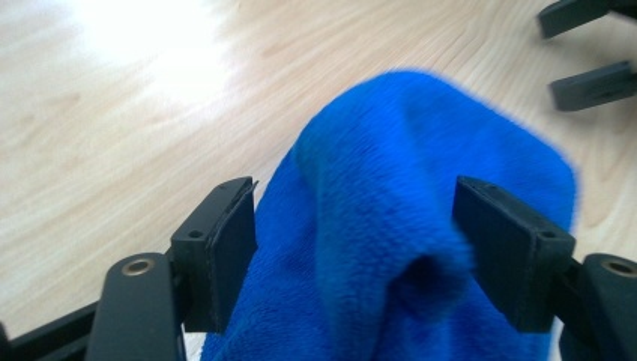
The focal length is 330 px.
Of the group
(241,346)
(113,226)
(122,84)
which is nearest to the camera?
(241,346)

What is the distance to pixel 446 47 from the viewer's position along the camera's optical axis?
25.9 centimetres

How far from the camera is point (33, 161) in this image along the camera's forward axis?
16.6cm

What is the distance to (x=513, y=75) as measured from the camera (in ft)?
0.80

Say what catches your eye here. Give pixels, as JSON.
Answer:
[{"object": "cloth", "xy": [398, 187]}]

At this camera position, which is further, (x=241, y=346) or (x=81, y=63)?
(x=81, y=63)

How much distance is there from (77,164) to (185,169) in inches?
2.16

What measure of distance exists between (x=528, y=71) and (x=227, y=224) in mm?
270

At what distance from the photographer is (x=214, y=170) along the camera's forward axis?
0.566 ft

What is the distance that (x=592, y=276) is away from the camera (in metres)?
0.06

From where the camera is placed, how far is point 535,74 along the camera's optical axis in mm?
249

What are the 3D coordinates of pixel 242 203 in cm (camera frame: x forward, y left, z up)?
(8.8, 2.1, -0.6)

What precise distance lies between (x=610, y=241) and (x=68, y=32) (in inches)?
14.22

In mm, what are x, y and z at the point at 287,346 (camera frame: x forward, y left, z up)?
(119, 12, -61)

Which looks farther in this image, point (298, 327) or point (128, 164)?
point (128, 164)

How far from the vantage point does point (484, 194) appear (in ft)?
0.29

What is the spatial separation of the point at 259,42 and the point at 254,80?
0.04 m

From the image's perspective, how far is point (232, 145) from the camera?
183 millimetres
